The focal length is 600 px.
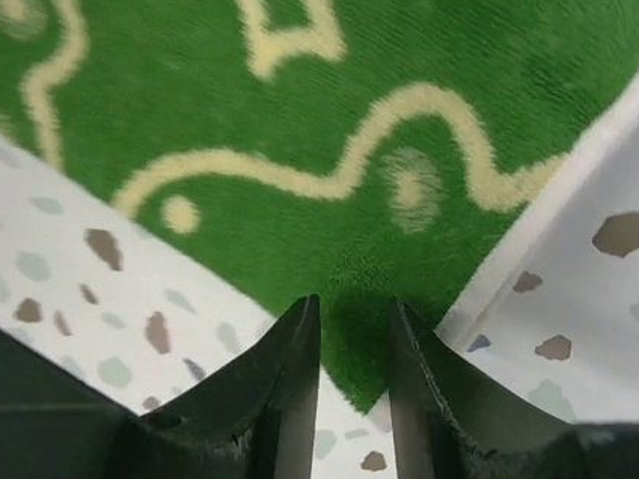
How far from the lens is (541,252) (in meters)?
0.165

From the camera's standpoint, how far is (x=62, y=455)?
0.033 m

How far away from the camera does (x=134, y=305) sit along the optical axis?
0.246 metres

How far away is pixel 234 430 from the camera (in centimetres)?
6.9

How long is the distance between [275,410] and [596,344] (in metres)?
0.123

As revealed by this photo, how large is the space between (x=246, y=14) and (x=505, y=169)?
7.6 centimetres

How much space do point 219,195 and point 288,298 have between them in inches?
1.47

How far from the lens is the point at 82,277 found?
253 mm

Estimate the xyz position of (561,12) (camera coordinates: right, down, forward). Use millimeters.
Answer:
(52, -49, 124)

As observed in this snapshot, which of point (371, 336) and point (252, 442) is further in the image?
point (371, 336)

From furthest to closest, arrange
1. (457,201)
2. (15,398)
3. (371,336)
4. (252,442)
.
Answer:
(15,398)
(371,336)
(457,201)
(252,442)

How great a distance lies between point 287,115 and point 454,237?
55mm

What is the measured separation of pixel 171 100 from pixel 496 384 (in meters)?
0.126

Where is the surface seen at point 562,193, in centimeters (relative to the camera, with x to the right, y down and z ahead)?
(5.6, -1.1, 13.4)

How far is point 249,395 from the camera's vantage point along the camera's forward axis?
86 mm

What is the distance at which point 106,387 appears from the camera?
278 mm

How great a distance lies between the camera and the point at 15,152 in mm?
239

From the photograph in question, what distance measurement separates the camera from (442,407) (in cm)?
7.8

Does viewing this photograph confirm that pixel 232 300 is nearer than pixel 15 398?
Yes

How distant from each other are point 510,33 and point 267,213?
3.23 inches

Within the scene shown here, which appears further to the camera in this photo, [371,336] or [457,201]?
[371,336]

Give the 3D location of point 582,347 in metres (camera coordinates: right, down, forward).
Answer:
(0.078, 0.032, 0.170)

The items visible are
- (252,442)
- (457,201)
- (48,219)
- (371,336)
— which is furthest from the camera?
(48,219)
